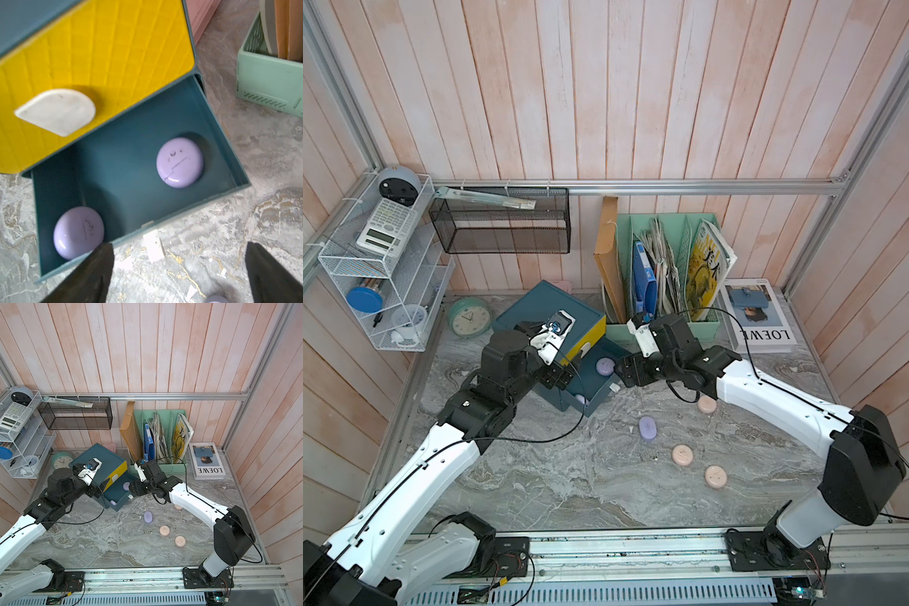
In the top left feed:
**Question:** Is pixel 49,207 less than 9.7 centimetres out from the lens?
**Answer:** no

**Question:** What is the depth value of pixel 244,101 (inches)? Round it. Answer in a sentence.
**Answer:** Pixel 244,101 lies at roughly 10 inches from the camera.

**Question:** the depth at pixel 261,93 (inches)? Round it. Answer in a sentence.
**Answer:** From the viewpoint of this photo, pixel 261,93 is 9 inches away.

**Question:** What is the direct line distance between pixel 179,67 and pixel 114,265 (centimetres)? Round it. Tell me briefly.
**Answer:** Straight-line distance, pixel 179,67 to pixel 114,265: 28 centimetres.

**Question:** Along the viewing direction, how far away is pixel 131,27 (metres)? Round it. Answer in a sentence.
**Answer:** The distance from the camera to pixel 131,27 is 0.10 metres.

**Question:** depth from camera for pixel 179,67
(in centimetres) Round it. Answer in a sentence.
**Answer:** Seen from the camera, pixel 179,67 lies at a depth of 13 centimetres.

